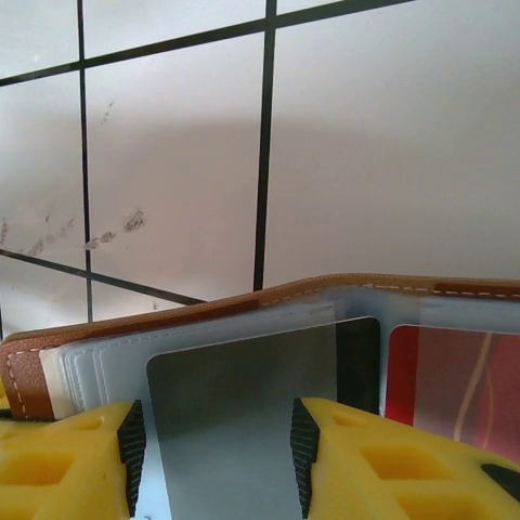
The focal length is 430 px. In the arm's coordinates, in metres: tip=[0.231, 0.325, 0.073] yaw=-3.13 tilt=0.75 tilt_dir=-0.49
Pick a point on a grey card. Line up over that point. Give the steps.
Grey card: pixel (241, 424)
Going straight down, the gripper lands at: (228, 415)
Gap right in the picture ~ 0.001 m
Gap up in the picture ~ -0.003 m
Picture right, in the arm's axes = (cos(yaw), sin(yaw)) = (cos(-3.13), sin(-3.13)) = (-1.000, -0.012)
Picture up, in the arm's axes = (-sin(yaw), cos(yaw)) = (0.012, -1.000)
Move = gap right * picture right + gap up * picture up = 0.001 * (-1.000, -0.012) + (-0.003) * (0.012, -1.000) = (-0.001, 0.003) m
New position = tip + move = (0.231, 0.325) + (-0.001, 0.003) = (0.230, 0.328) m
Distance to move = sqrt((-0.001)**2 + 0.003**2) = 0.003 m
Already lined up (within 0.02 m)? 0.003 < 0.02, so yes
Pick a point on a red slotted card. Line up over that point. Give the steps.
Red slotted card: pixel (468, 391)
Going straight down, the gripper lands at: (228, 415)
Gap right in the picture ~ 0.041 m
Gap up in the picture ~ 0.001 m
Picture right, in the arm's axes = (cos(yaw), sin(yaw)) = (cos(-3.13), sin(-3.13)) = (-1.000, -0.012)
Picture up, in the arm's axes = (-sin(yaw), cos(yaw)) = (0.012, -1.000)
Move = gap right * picture right + gap up * picture up = 0.041 * (-1.000, -0.012) + 0.001 * (0.012, -1.000) = (-0.041, -0.001) m
New position = tip + move = (0.231, 0.325) + (-0.041, -0.001) = (0.190, 0.324) m
Distance to move = sqrt((-0.041)**2 + (-0.001)**2) = 0.041 m
Already lined up (within 0.02 m)? 0.041 >= 0.02, so no
